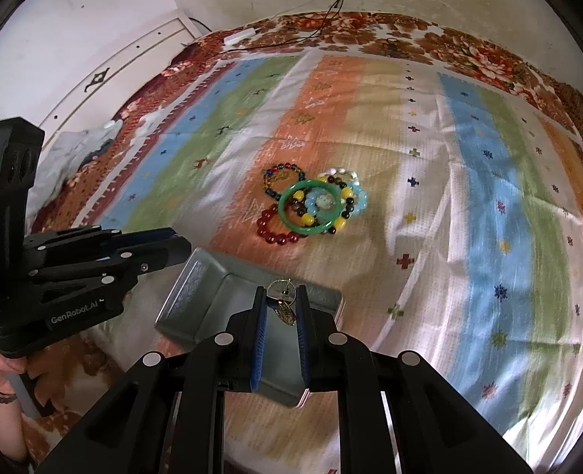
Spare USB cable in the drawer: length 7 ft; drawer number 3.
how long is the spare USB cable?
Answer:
The spare USB cable is 7 ft long.
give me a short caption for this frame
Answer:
Gripper over jewelry on a striped cloth
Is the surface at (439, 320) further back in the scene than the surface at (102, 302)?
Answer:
Yep.
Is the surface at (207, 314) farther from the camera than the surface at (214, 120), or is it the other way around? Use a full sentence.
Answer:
Of the surface at (207, 314) and the surface at (214, 120), the more distant from the viewpoint is the surface at (214, 120).
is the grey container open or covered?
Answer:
It's open, with no lid on it.
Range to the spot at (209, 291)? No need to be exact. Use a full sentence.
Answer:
The spot at (209, 291) has a depth from the camera of 24 cm.
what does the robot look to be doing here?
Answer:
It seems to be moving small pieces of jewelry between the pile on the cloth and the grey container.
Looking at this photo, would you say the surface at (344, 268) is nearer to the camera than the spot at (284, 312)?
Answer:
Nope.
